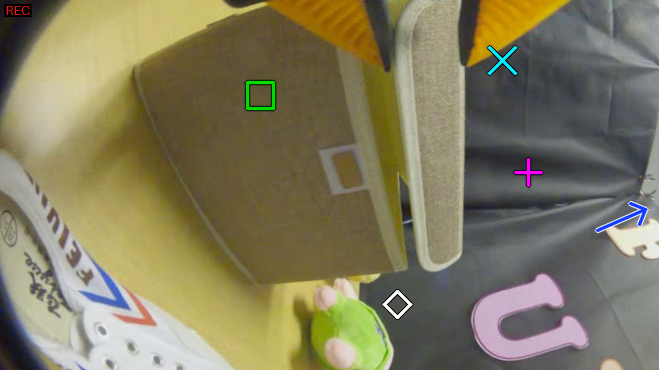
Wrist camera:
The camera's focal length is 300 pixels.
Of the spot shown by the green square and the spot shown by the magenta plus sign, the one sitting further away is the spot shown by the magenta plus sign.
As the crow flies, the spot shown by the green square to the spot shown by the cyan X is 87 cm.
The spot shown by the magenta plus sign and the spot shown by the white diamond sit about 69 cm from each other.
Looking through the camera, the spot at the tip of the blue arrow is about 80 cm away.
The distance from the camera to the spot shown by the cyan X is 75 cm.
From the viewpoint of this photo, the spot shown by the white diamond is 82 cm away.
